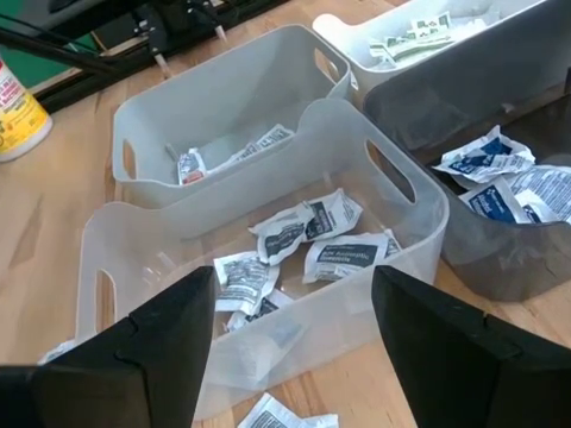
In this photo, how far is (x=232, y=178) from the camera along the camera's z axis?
0.282m

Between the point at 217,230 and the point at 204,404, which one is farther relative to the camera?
the point at 217,230

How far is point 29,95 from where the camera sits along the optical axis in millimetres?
550

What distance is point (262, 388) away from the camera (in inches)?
8.41

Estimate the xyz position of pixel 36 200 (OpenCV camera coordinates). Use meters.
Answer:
(-0.302, -0.017, 0.450)

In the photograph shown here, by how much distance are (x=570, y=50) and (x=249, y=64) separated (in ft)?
0.840

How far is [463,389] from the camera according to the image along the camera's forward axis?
68 millimetres

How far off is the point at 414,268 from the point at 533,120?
201 millimetres

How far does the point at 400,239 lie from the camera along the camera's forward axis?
0.243 meters

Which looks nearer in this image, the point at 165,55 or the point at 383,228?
the point at 383,228

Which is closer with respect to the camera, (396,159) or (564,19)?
(396,159)

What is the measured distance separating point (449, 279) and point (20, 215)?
18.00 inches

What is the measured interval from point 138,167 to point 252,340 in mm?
246

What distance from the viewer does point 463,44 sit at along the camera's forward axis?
25.3 centimetres

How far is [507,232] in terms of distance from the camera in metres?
0.162

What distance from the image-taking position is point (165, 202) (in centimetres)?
28.4

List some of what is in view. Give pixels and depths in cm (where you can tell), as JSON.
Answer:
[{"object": "dark bin", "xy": [524, 189], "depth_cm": 22.9}, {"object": "clear bin", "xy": [305, 243]}]

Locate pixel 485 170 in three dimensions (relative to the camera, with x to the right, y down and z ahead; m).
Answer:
(0.127, -0.028, 0.250)
